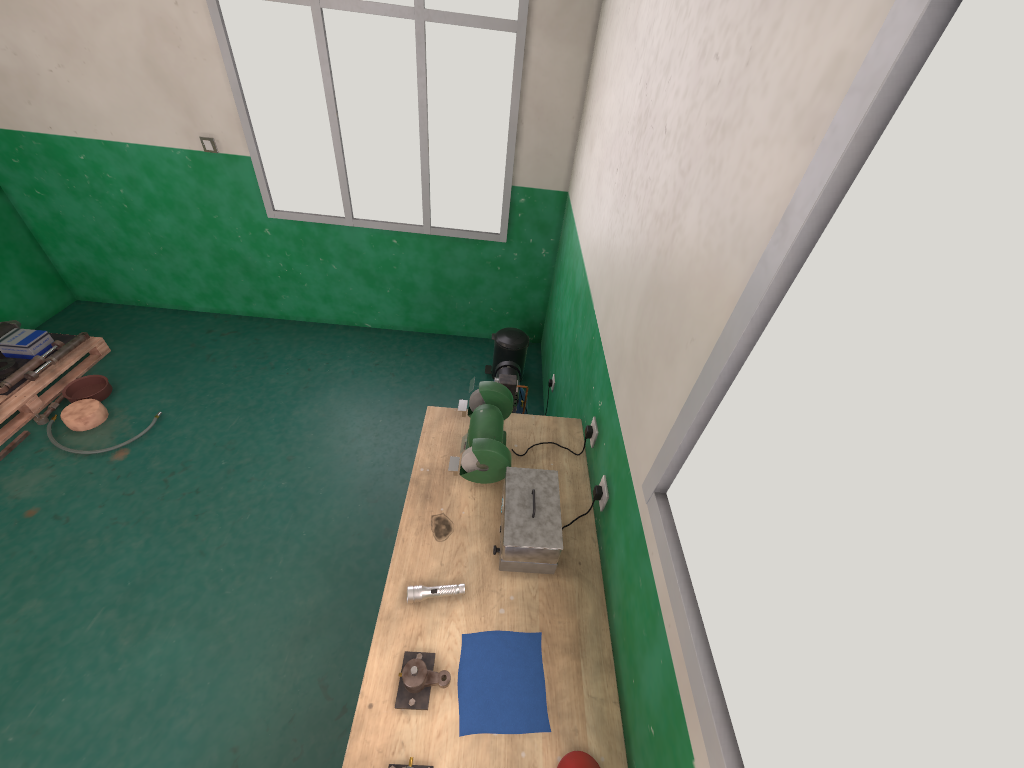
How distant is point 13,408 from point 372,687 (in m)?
2.99

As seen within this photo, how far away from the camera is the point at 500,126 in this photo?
2.58m

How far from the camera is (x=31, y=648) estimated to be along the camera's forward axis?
176.1 cm

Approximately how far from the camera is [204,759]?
61.79 inches

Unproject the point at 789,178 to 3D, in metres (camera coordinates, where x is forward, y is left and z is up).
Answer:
(0.612, -0.396, 0.294)

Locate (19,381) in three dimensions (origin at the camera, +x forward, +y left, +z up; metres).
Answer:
(2.636, 3.031, 0.015)

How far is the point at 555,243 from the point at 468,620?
254.2 cm

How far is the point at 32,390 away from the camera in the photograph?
259.8 cm

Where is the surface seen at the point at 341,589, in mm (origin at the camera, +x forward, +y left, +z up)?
(2047, 815, -982)

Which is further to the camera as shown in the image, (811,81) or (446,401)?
(446,401)

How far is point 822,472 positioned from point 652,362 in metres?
0.60

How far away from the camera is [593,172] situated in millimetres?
2035

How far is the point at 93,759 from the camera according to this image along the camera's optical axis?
154.1 centimetres

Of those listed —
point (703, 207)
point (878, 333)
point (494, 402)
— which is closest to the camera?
point (878, 333)

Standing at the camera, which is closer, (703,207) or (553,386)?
(703,207)

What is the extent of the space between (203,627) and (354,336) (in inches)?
85.27

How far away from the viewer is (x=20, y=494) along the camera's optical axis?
7.334ft

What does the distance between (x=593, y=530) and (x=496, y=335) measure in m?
1.87

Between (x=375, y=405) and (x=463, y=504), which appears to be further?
(x=375, y=405)

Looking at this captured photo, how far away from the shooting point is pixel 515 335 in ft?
10.00

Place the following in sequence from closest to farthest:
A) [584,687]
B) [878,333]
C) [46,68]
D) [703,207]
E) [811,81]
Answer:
[878,333] < [811,81] < [703,207] < [584,687] < [46,68]

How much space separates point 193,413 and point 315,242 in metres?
1.41

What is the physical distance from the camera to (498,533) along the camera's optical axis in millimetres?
1392
